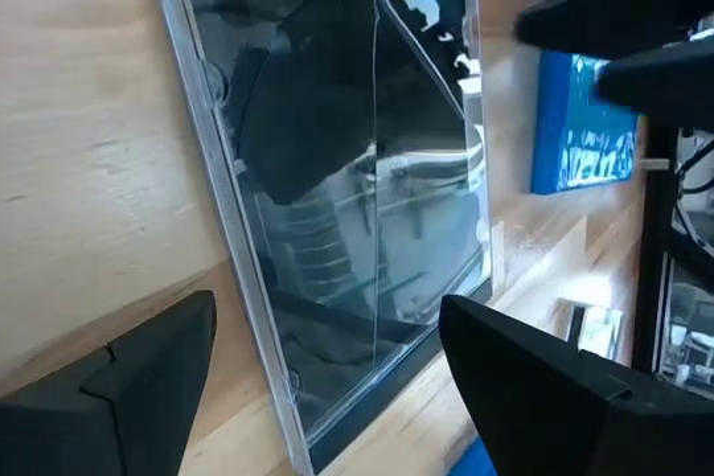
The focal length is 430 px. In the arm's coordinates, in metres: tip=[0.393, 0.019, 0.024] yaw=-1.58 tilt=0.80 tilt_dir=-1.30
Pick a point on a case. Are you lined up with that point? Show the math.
Case: pixel (332, 85)
Where the gripper would land if it went straight down: (280, 300)
Error right in the image: about 0.020 m
Error up in the image: about 0.063 m
Image right, in the arm's axes = (cos(yaw), sin(yaw)) = (cos(-1.58), sin(-1.58)) = (-0.009, -1.000)
Image up, in the arm's axes = (-sin(yaw), cos(yaw)) = (1.000, -0.009)
Move = error right * image right + error up * image up = 0.020 * (-0.009, -1.000) + 0.063 * (1.000, -0.009) = (0.063, -0.021) m
Goal = tip + move = (0.393, 0.019) + (0.063, -0.021) = (0.456, -0.002) m
Length of the move = sqrt(0.063^2 + (-0.021)^2) = 0.066 m
Lined up (within 0.02 m)? 0.066 >= 0.02, so no
